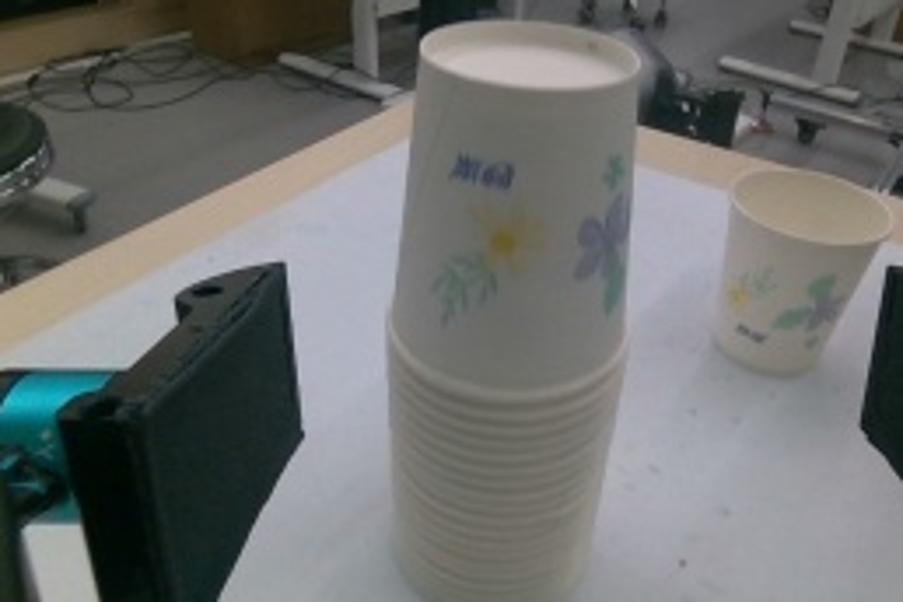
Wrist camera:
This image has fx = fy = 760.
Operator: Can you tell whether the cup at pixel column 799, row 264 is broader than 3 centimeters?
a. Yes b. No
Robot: a
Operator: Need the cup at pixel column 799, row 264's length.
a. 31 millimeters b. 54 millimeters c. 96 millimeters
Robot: c
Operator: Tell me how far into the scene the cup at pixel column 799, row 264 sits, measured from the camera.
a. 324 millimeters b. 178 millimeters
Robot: a
